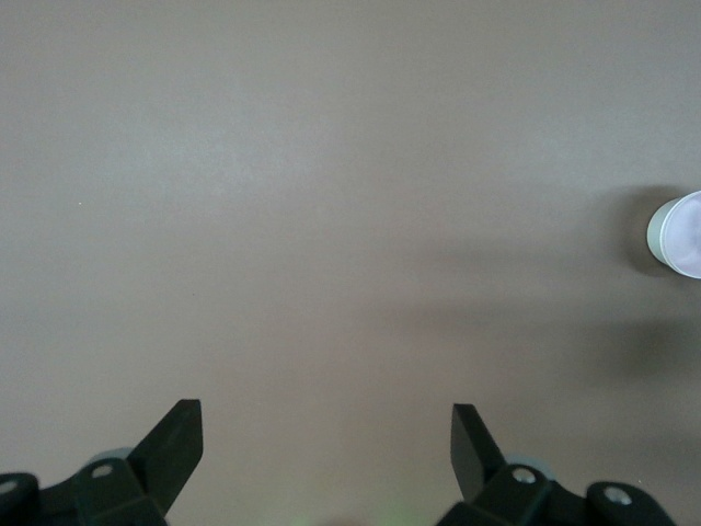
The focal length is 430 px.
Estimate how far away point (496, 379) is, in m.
0.641
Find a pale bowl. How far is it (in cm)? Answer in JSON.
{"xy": [677, 235], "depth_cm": 55.6}
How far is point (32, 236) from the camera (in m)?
0.614
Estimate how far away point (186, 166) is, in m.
0.599
